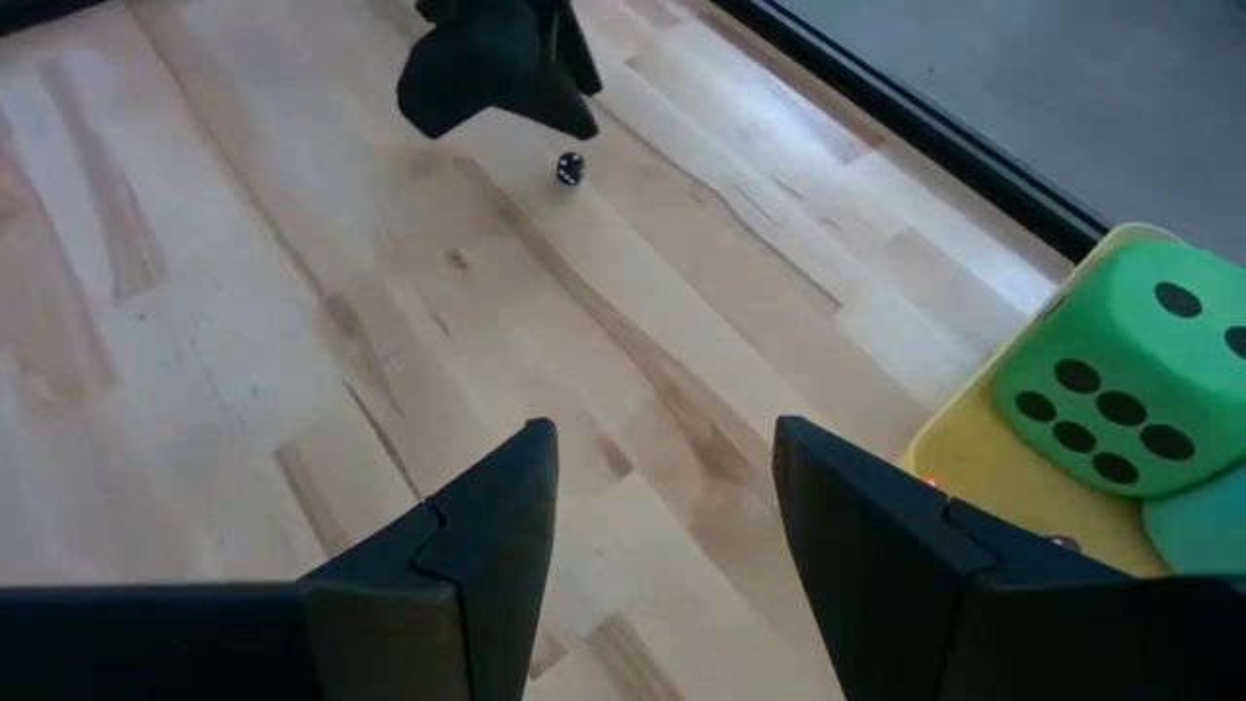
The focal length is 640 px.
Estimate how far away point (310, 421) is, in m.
0.304
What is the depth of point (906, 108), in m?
0.395
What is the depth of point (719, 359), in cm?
32.3
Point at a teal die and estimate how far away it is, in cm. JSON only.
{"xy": [1118, 390], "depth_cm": 24.6}
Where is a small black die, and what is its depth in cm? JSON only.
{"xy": [573, 162], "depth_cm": 37.3}
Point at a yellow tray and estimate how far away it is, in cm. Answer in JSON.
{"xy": [966, 450], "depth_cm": 29.9}
